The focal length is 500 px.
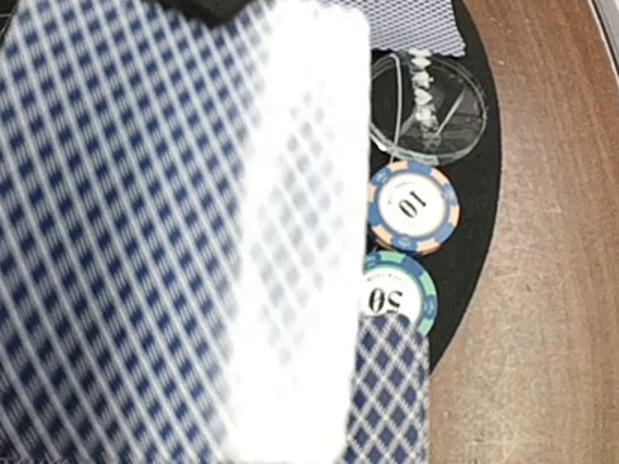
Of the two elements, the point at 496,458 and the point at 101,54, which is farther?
the point at 496,458

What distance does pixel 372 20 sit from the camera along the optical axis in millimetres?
244

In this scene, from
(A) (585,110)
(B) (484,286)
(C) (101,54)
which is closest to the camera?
(C) (101,54)

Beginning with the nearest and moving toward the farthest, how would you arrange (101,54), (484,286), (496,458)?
(101,54), (496,458), (484,286)

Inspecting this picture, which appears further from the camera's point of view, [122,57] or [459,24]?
[459,24]

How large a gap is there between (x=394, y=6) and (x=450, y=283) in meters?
0.149

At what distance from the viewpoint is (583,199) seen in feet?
0.716

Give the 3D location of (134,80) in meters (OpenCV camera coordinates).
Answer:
(-0.025, -0.022, 0.067)

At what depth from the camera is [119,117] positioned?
6.4cm

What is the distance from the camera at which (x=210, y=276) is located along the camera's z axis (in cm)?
6.9

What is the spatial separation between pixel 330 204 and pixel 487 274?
5.77 inches

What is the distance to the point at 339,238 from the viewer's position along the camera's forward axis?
0.259 feet

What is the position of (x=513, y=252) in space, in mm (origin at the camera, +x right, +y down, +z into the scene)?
(89, 9, 209)

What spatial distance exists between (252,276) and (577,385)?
0.180 meters

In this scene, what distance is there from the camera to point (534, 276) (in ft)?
0.673

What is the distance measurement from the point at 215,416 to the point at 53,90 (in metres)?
0.049

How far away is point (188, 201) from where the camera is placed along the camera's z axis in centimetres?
7.0

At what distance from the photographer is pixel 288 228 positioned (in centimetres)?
7.6

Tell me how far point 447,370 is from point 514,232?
6.8cm

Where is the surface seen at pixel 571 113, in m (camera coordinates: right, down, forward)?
(0.138, -0.061, 0.235)

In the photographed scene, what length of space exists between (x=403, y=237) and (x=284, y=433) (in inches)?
5.52

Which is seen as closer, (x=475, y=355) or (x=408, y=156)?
(x=475, y=355)

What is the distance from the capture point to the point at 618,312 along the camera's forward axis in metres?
0.199
